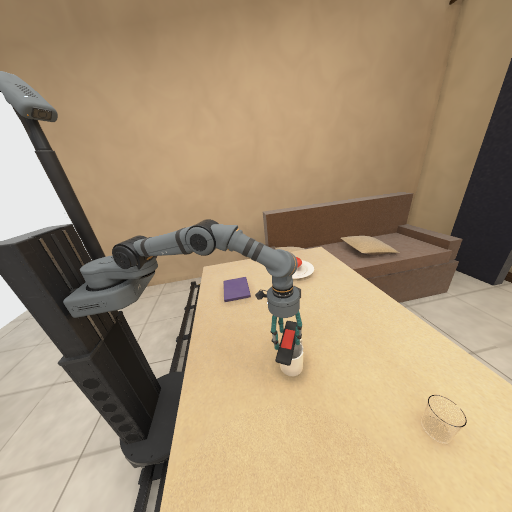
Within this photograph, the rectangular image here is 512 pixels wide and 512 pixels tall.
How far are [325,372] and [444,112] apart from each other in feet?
11.991

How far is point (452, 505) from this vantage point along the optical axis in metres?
0.400

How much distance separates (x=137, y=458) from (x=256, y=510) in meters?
0.832

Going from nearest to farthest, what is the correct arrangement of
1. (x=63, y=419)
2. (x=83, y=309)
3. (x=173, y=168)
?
(x=83, y=309) → (x=63, y=419) → (x=173, y=168)

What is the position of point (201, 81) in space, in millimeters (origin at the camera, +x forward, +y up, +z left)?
(2014, 1873, 585)

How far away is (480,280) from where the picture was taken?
2.166 meters

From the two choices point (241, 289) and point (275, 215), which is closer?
point (241, 289)

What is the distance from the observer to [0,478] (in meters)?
1.063

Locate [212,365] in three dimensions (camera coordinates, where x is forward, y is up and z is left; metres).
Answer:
(0.751, -0.438, 0.174)

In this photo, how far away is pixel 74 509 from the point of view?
0.931 m

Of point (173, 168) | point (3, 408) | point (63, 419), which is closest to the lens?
point (63, 419)

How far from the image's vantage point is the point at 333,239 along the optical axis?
2.286m

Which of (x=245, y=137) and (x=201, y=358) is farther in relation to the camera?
(x=245, y=137)

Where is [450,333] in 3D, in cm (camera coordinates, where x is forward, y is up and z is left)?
(159.3, -65.8, -165.1)

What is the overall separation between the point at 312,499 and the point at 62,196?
47.10 inches

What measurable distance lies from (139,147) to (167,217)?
2.704 feet

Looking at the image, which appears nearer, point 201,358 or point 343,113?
point 201,358

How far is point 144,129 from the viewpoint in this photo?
209.2 cm

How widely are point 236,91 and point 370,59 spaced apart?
5.334 feet

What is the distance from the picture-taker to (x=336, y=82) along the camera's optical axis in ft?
7.303

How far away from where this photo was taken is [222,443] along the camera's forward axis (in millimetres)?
531

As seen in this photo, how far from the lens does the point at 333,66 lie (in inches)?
85.04

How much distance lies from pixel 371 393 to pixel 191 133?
8.819 ft
